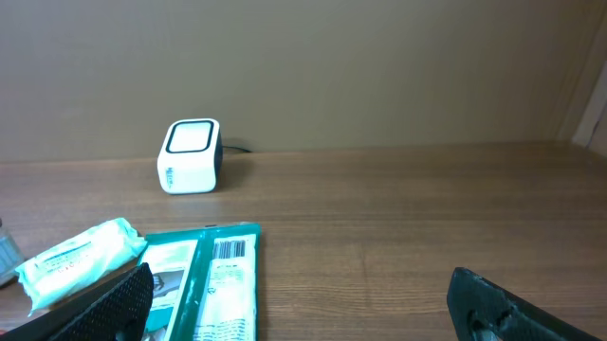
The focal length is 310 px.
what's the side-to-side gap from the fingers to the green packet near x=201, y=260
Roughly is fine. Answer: Left by 11 centimetres
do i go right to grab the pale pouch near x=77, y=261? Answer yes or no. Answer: No
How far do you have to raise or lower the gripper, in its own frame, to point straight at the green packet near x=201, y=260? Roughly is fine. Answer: Down by 16 centimetres
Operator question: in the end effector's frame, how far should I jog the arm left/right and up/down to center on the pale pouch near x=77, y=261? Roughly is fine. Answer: Left by 24 centimetres and down by 15 centimetres
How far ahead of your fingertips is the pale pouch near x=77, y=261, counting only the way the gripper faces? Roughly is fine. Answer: Approximately 18 centimetres
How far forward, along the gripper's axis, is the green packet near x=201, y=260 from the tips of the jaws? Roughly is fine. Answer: Approximately 19 centimetres
